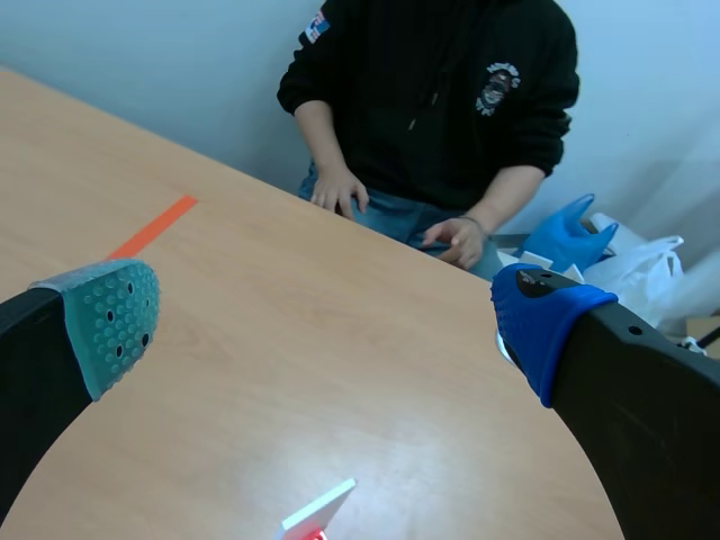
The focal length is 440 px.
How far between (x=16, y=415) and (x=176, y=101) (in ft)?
3.60

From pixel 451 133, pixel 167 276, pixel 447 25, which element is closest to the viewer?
pixel 167 276

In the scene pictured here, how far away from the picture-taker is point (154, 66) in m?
0.96

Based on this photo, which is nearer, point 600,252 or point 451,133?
point 451,133

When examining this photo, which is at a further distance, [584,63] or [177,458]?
[584,63]

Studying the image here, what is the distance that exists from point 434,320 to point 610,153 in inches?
65.58

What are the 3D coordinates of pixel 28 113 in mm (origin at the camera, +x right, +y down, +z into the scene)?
(-474, -217, 608)

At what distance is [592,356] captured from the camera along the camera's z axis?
83mm

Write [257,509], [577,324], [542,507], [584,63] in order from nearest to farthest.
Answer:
1. [577,324]
2. [257,509]
3. [542,507]
4. [584,63]

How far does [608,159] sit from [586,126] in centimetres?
23.8

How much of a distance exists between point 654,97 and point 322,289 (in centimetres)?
174.4

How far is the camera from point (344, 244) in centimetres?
60.1

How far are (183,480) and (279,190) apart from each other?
16.18 inches

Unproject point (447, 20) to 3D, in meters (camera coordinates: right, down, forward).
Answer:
(0.137, -0.421, 0.744)

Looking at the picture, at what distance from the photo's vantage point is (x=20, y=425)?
78 millimetres

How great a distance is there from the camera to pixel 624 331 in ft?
0.25

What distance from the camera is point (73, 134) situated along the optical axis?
602 mm

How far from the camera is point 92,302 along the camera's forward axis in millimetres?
91

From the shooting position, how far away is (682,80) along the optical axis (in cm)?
162.2

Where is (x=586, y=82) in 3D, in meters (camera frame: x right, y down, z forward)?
(0.782, -0.659, 1.551)

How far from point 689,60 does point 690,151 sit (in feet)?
1.62

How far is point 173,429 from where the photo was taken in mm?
371

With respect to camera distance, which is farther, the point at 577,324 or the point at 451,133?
the point at 451,133
